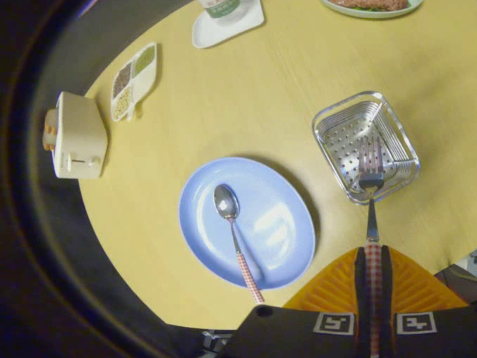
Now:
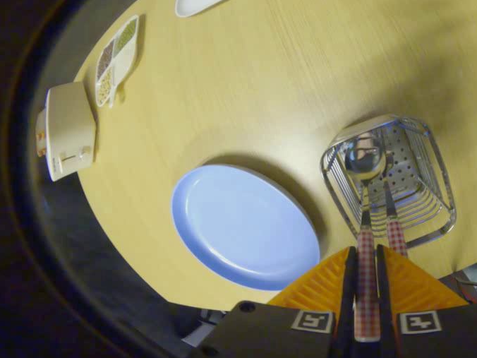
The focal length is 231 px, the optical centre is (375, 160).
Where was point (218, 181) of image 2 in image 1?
[227, 172]
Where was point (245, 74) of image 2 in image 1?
[253, 94]
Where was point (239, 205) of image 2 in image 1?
[243, 202]
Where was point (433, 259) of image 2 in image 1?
[426, 250]
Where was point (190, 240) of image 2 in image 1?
[193, 241]
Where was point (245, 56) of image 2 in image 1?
[253, 80]
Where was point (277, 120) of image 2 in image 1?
[279, 127]
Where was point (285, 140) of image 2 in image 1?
[285, 143]
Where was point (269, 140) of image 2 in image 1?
[272, 144]
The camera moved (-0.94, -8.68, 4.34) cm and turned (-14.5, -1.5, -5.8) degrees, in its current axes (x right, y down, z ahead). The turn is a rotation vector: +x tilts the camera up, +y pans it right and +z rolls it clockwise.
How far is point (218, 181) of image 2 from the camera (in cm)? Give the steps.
Match in image 1: (227, 172)
Lens distortion: too large to triangulate
Depth by eye ≈ 22.7 cm
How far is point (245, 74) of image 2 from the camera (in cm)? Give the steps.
Match in image 1: (253, 94)
Lens distortion: too large to triangulate
Depth by eye ≈ 21.0 cm
